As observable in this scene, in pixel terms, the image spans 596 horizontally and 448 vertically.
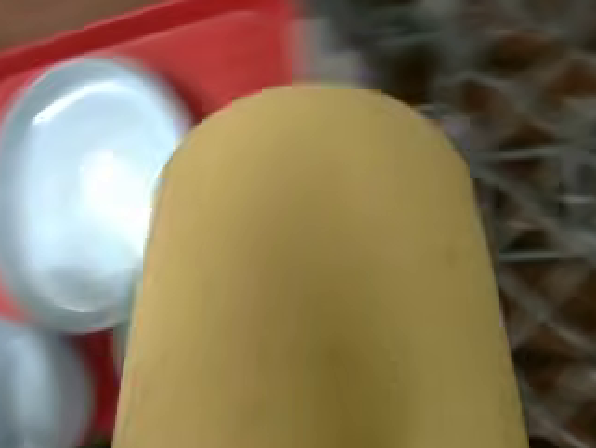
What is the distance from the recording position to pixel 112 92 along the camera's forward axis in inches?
16.54

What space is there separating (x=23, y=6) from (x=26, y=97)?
90mm

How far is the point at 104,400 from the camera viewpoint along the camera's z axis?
41.2 centimetres

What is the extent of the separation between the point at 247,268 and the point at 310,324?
0.42 inches

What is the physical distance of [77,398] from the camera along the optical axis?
15.70 inches

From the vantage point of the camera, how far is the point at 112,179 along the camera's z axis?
0.421 metres

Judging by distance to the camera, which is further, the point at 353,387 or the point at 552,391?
the point at 552,391

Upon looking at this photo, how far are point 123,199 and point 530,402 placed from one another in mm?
285

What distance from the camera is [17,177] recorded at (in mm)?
452

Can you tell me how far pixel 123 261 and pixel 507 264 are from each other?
0.820 feet

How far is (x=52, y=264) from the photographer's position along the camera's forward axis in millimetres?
437

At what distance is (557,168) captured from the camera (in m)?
0.301

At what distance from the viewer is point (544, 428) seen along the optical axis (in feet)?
0.974

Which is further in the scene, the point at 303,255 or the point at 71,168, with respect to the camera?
the point at 71,168

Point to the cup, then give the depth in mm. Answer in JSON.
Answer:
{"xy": [322, 320], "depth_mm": 73}

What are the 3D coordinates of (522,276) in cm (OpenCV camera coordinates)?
(11.6, 2.7, 30.6)

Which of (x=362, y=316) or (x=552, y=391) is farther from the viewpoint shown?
(x=552, y=391)

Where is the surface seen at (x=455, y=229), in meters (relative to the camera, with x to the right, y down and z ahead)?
(0.023, 0.001, 0.089)
